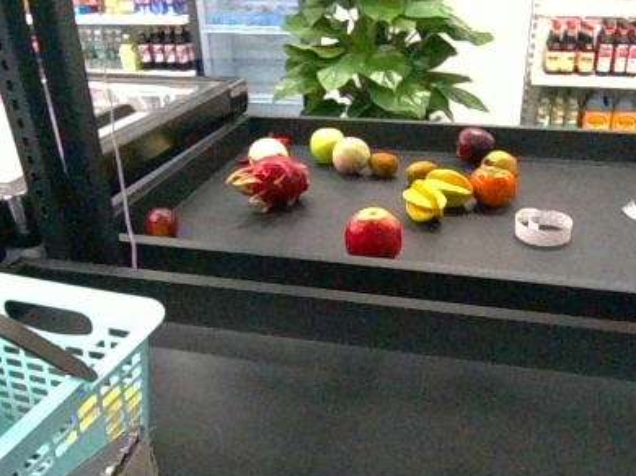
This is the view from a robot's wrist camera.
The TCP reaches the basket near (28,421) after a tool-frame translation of 24.5 cm to the left, 24.6 cm down and 28.4 cm forward.
